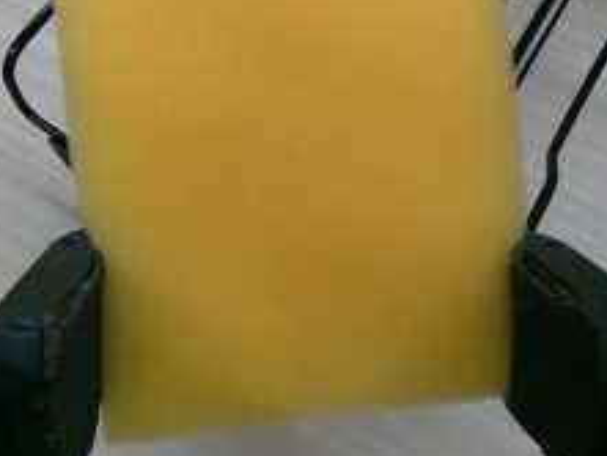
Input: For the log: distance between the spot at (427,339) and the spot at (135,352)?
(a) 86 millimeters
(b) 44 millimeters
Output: b
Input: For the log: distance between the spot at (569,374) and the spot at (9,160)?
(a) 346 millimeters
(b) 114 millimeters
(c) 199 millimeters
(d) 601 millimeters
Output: c
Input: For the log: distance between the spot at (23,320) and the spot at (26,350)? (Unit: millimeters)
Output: 4 millimeters.
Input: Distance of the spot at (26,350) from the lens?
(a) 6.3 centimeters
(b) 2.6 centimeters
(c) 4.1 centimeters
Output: a
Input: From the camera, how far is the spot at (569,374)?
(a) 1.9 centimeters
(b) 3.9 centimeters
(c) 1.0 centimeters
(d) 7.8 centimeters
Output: d
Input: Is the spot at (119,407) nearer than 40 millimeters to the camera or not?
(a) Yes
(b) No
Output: b
